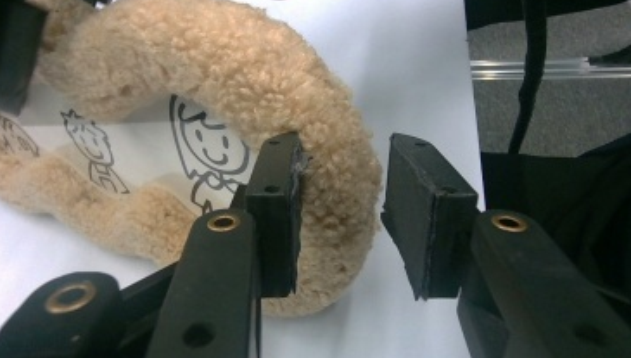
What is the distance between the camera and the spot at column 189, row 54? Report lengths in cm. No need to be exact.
Roughly 10 centimetres.
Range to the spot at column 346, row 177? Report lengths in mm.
107 millimetres or so.
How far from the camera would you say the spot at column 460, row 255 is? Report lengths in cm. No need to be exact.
I'd estimate 8 centimetres.
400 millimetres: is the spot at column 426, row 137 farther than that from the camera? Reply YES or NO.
NO.
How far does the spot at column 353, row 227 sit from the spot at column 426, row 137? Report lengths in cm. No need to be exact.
Best guess: 13 centimetres.
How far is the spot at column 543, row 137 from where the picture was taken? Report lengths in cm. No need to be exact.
The depth is 104 centimetres.
